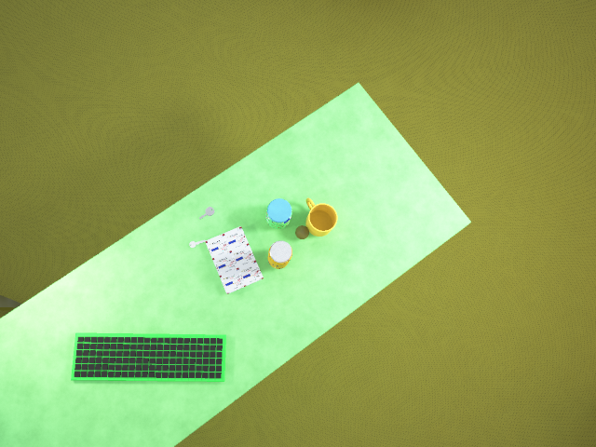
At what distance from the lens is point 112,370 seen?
1225 mm

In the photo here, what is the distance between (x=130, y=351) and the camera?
123.9cm

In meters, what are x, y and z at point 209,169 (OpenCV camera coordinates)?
(-0.468, -0.289, 2.316)

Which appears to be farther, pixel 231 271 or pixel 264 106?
pixel 264 106

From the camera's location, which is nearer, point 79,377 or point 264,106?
point 79,377

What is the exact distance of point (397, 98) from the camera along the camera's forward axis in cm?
249.4

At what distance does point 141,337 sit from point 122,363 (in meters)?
0.09

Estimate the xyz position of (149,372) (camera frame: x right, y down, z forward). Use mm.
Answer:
(-423, 426, 1232)

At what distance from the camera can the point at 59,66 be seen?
2.36 metres

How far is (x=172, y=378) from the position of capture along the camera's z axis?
123.8cm

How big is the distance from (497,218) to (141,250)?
1.88m

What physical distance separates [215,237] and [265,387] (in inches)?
43.20

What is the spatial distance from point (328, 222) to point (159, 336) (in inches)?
23.99

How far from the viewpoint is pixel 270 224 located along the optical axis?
134.1 cm

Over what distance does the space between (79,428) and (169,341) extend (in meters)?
0.34

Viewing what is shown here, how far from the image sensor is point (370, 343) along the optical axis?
2.21 m

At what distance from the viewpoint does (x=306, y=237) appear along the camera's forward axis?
1.34 m

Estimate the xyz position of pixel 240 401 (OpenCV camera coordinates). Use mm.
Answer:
(-275, 854, 2096)

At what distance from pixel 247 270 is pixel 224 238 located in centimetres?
11.8

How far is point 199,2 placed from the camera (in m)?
2.51
